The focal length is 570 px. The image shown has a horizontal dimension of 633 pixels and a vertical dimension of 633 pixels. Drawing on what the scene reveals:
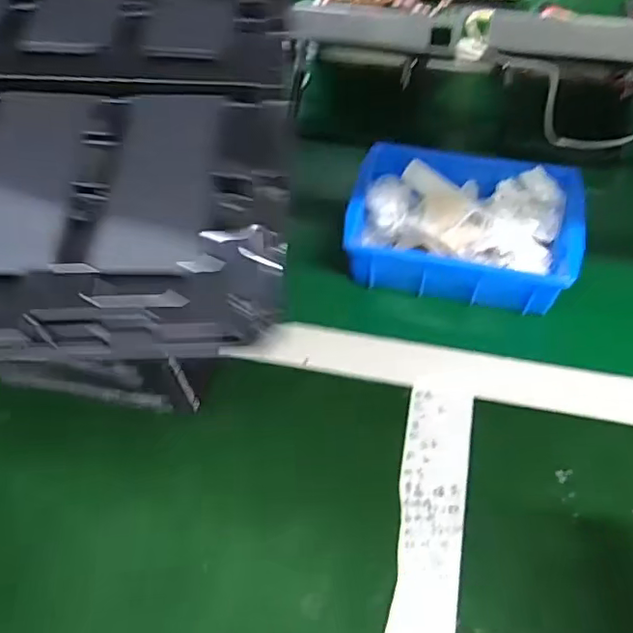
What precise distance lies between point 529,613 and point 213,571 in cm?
22.8

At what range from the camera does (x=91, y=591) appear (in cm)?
42.8

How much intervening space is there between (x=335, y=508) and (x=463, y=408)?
136mm

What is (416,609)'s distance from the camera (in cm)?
40.9

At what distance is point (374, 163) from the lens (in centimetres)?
54.8

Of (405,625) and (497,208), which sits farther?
(497,208)

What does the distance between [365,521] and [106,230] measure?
31.3cm

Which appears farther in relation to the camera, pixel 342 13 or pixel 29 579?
pixel 342 13

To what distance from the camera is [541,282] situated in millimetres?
497

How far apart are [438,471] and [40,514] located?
319 mm

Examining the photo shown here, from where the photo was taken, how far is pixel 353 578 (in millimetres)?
422

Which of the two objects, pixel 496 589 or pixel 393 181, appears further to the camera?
pixel 393 181

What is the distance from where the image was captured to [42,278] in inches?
8.35

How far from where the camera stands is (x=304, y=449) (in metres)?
0.475

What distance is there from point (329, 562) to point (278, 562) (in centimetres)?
3.8

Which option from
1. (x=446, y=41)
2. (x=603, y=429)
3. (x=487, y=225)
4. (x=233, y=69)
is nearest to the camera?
(x=233, y=69)

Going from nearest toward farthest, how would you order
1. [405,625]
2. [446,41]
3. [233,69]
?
1. [233,69]
2. [405,625]
3. [446,41]

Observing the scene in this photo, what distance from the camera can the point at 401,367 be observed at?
51.3 cm

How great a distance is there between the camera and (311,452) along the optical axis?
474mm

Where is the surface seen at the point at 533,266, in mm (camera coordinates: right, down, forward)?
(196, -45, 521)

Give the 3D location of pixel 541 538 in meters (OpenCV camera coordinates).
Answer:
(0.166, 0.164, 0.423)

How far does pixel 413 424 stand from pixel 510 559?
12.3 cm

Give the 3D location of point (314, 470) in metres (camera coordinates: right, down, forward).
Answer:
(-0.002, 0.125, 0.465)
